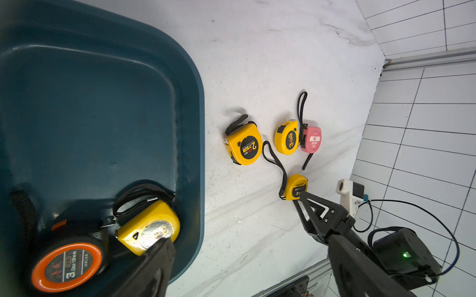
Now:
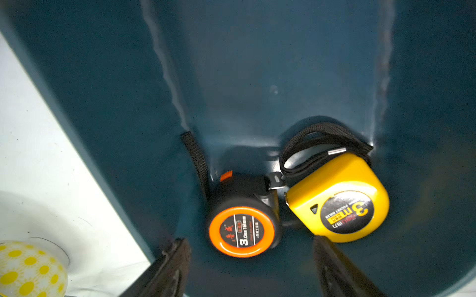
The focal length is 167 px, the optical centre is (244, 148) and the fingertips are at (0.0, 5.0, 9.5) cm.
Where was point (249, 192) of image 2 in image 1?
[82, 232]
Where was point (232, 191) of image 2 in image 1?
[64, 234]
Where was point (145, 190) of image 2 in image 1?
out of view
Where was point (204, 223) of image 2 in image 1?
[24, 270]
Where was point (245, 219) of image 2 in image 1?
[75, 253]
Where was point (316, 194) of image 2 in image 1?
[138, 226]
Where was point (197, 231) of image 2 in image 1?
[14, 280]
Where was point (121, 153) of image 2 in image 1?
out of view
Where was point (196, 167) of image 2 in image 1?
[24, 220]
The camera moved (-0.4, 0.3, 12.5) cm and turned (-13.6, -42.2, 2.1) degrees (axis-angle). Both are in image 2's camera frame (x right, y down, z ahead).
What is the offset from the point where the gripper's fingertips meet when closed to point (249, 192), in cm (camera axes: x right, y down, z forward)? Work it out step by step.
In image 1: (82, 232)
Lens distortion: small, but non-square pixels can throw off triangulation
Depth ≈ 11.5 cm
Right of the camera ≈ 0.4 cm
Down from the camera ≈ 2.8 cm
Offset = (right, down, depth) - fingertips = (0.4, 2.8, 11.5) - (0.0, 5.0, 9.5) = (0.4, -2.2, 2.0) cm
Would the fingertips close on that exact spot? no
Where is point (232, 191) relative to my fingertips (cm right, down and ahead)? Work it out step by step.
In image 1: (64, 234)
Lens distortion: small, but non-square pixels can throw off triangulation
Depth ≈ 11.7 cm
Right of the camera ≈ -0.8 cm
Down from the camera ≈ 2.8 cm
Offset = (right, down, depth) - fingertips = (-0.8, 2.8, 11.7) - (0.0, 5.0, 9.5) = (-0.8, -2.2, 2.2) cm
Would the fingertips close on that exact spot? no
